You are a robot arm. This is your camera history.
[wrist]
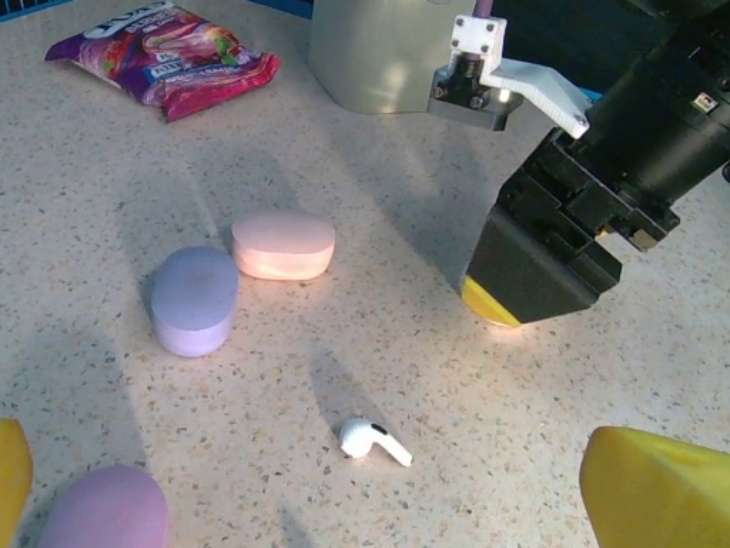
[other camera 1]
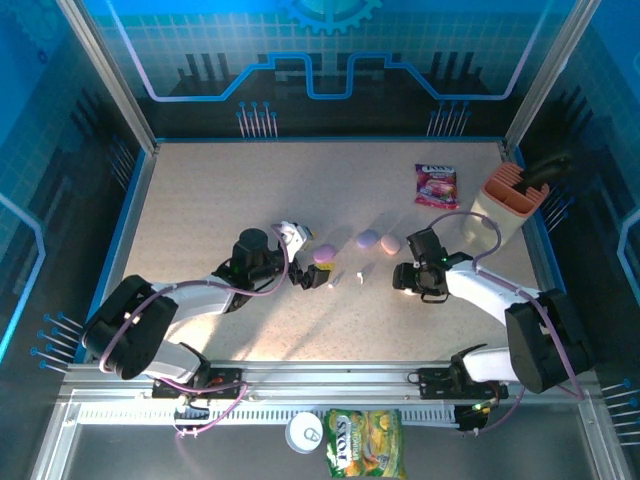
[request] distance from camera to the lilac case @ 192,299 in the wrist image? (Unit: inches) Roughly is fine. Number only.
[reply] 10
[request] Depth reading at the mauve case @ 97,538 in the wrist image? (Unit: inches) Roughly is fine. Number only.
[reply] 7
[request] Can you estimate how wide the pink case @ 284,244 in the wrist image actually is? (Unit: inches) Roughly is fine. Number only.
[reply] 2
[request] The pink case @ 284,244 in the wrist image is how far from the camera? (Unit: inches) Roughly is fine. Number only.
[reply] 12
